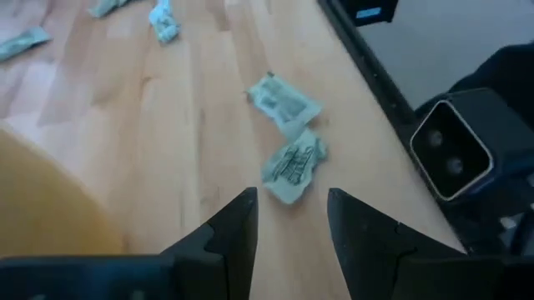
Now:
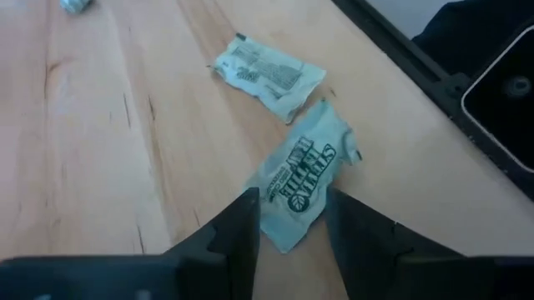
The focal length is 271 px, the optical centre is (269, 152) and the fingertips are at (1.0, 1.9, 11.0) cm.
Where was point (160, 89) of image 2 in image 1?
[210, 103]
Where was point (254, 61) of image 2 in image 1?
[275, 93]
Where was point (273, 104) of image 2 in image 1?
[282, 125]
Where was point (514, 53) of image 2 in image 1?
[435, 115]
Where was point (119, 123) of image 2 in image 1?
[180, 123]
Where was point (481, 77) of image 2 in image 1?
[420, 127]
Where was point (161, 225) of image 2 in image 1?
[196, 193]
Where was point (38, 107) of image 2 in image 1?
[134, 106]
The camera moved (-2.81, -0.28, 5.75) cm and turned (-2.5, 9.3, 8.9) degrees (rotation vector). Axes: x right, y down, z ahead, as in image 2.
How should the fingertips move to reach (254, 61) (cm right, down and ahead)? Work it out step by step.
In image 1: (275, 93)
Lens distortion: small
With the camera's turn undone = (275, 93) rotated by (2.5, -9.3, -8.9) degrees = (220, 83)
Parallax in x = 220 - 254 = -34 px
Pixels from centre = 220 - 269 = -49 px
Depth = (focal length * move right - pixels from centre * move ahead) / parallax = (271 * (-2.81) - (-49) * 5.75) / (-34) = (-761.51 - (-281.75)) / (-34) = -479.76 / (-34) = 14.1 cm
Right of the camera = (x - centre x) * depth / focal length = (254 - 269) * 14.1 / 271 = -0.8 cm
Down from the camera = (y - centre y) * depth / focal length = (61 - 152) * 14.1 / 271 = -4.7 cm
From the fingertips = (right, down, depth) - fingertips = (-0.8, -4.7, 14.1) - (1.0, 1.9, 11.0) = (-1.8, -6.6, 3.1) cm
If I closed now, would that point be between the fingertips? no
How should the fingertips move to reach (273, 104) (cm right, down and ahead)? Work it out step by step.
In image 1: (282, 125)
Lens distortion: small
With the camera's turn undone = (282, 125) rotated by (2.5, -9.3, -8.9) degrees = (233, 115)
Parallax in x = 233 - 273 = -40 px
Pixels from centre = 233 - 269 = -36 px
Depth = (focal length * move right - pixels from centre * move ahead) / parallax = (271 * (-2.81) - (-36) * 5.75) / (-40) = (-761.51 - (-207)) / (-40) = -554.51 / (-40) = 13.9 cm
Right of the camera = (x - centre x) * depth / focal length = (273 - 269) * 13.9 / 271 = 0.2 cm
Down from the camera = (y - centre y) * depth / focal length = (104 - 152) * 13.9 / 271 = -2.5 cm
From the fingertips = (right, down, depth) - fingertips = (0.2, -2.5, 13.9) - (1.0, 1.9, 11.0) = (-0.8, -4.4, 2.9) cm
If I closed now, would that point be between the fingertips? no
